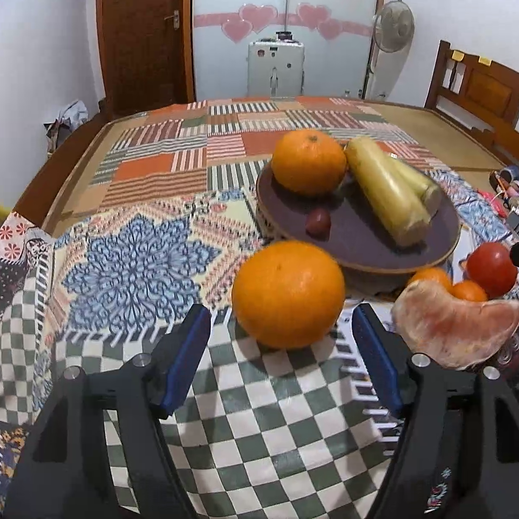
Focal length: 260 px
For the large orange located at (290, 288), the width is 2.3 inches.
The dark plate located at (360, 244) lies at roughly 7.8 inches from the camera.
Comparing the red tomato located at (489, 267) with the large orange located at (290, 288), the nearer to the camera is the large orange.
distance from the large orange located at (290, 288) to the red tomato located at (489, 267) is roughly 6.4 inches
